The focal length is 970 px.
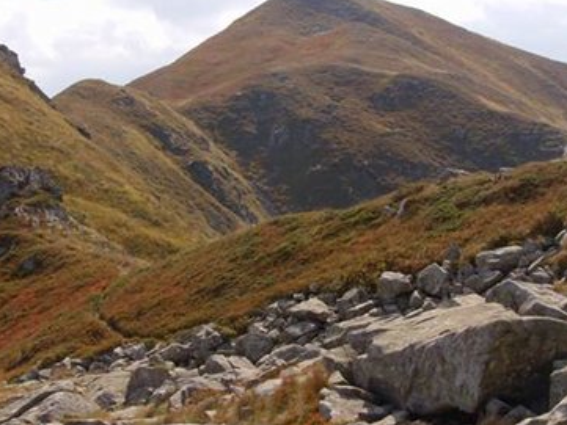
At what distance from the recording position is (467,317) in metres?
17.6

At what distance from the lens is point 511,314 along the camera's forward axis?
16753 millimetres

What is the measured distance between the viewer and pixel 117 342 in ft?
148

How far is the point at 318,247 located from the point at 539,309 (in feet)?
95.6

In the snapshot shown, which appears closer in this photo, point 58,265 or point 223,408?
point 223,408

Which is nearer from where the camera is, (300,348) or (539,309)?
(539,309)

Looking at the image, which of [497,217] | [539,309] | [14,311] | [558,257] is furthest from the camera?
[14,311]

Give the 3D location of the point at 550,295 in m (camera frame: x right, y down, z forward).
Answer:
(5.39, 1.68, 19.90)

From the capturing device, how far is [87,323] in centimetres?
5121

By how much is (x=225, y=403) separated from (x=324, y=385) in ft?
10.4

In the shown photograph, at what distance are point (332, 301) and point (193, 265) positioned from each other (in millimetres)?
22337

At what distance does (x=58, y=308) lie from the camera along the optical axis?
62.8 metres

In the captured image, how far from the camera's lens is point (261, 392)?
21.9 meters

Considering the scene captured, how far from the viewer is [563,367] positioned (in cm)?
1565

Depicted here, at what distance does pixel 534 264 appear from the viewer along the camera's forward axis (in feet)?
90.0

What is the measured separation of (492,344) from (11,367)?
3908 cm

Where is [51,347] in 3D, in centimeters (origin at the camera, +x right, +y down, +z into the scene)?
(-1215, 707, 5010)

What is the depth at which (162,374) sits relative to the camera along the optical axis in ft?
99.4

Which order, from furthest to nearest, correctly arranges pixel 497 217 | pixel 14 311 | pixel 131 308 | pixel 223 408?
pixel 14 311 > pixel 131 308 > pixel 497 217 > pixel 223 408

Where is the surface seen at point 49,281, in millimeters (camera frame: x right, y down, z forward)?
(-17436, 5159, 71373)

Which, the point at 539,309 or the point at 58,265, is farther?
the point at 58,265

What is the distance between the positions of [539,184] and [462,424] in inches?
973

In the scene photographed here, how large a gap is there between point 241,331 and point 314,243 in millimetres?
11053
